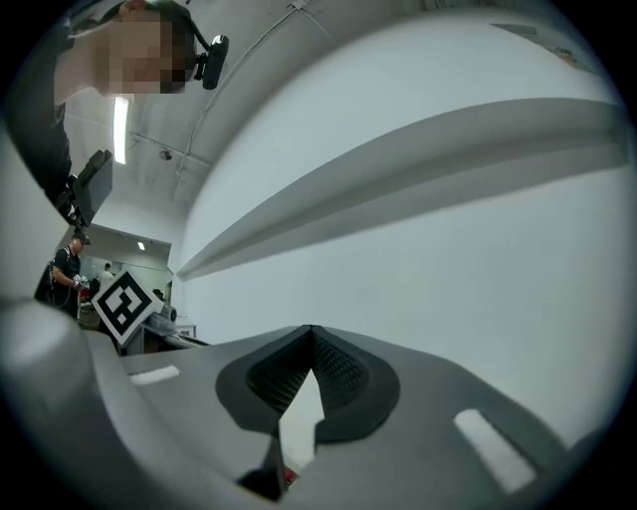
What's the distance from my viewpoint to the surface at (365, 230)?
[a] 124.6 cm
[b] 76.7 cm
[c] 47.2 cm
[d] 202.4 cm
[c]

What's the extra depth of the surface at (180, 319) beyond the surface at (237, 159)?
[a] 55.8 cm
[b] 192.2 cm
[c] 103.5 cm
[a]

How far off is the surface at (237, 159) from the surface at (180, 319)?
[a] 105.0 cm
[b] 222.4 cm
[b]

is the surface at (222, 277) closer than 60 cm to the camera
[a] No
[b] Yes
[a]

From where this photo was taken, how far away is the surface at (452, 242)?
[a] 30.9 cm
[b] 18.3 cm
[a]

